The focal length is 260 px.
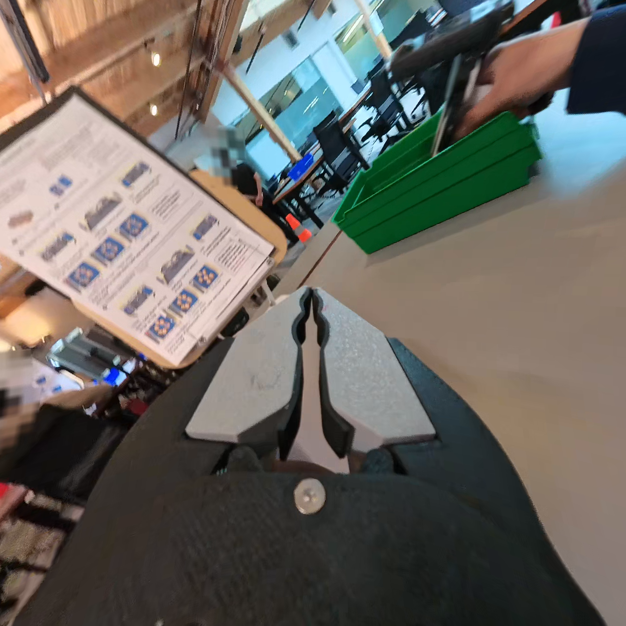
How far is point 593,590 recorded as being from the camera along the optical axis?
12.8cm

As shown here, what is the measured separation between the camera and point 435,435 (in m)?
0.065

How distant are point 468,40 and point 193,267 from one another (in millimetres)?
488

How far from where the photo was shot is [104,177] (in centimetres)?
45.8

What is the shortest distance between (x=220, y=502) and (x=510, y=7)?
1.546 ft

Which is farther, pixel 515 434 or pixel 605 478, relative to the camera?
pixel 515 434

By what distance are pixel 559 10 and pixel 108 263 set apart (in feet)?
6.348

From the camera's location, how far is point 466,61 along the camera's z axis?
30.5cm

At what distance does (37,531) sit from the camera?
10.250 feet

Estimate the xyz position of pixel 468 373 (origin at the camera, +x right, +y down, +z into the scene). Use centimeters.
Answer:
(14.2, 5.5, 23.9)

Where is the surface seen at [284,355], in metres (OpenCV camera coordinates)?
(-0.010, 0.014, 0.088)

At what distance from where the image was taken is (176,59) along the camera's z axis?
459.8 centimetres

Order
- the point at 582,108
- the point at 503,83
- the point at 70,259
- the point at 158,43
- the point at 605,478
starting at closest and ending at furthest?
the point at 605,478 → the point at 582,108 → the point at 503,83 → the point at 70,259 → the point at 158,43

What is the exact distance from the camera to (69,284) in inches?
16.74

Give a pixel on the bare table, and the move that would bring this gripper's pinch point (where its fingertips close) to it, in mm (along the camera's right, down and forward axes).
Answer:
(474,338), offset (158, 40, 104)

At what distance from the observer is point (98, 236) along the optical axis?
444 millimetres

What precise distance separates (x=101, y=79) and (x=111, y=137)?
207.80 inches

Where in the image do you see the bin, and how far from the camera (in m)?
(440,200), 0.396 m

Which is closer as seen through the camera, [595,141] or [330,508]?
[330,508]
